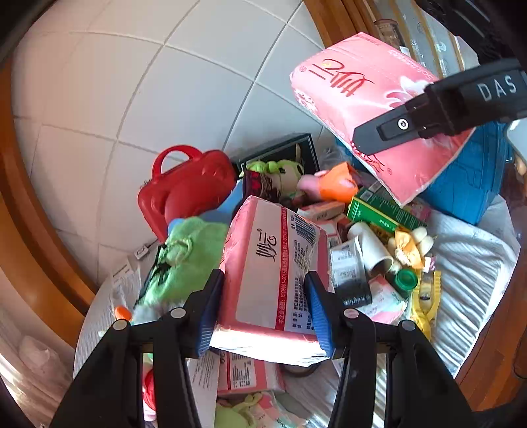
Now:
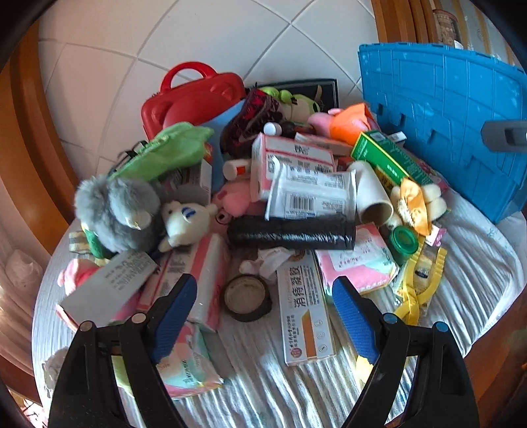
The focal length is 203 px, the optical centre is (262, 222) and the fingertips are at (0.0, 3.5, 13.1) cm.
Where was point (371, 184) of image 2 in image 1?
[372, 245]
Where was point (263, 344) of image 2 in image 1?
[324, 388]
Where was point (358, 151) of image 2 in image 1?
[353, 212]
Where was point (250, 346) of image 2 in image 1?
[316, 392]
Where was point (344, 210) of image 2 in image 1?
[357, 273]
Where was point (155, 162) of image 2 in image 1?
[193, 273]
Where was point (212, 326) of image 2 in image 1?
[283, 388]
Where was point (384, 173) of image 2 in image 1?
[378, 226]
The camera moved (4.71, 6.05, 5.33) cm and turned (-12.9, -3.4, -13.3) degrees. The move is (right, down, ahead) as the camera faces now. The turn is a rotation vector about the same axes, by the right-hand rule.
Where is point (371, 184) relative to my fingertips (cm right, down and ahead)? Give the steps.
In image 1: (372, 245)
Lens distortion: too large to triangulate
Estimated depth ≈ 22.6 cm
Right of the camera ≈ 13.7 cm
Down from the camera ≈ -4.8 cm
From the fingertips = (right, down, depth) - fingertips = (13.7, -4.8, 22.6) - (0.0, 3.5, 13.1) = (13.7, -8.3, 9.5) cm
Is that point where the fingertips would close? no
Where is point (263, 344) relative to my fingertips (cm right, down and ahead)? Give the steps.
In image 1: (324, 388)
Lens distortion: too large to triangulate
Estimated depth ≈ 18.0 cm
Right of the camera ≈ 0.1 cm
Down from the camera ≈ 12.5 cm
From the fingertips = (right, down, depth) - fingertips = (0.1, 12.5, 18.0) - (0.0, 3.5, 13.1) = (0.1, 9.0, 4.9) cm
Is that point where the fingertips would close? no
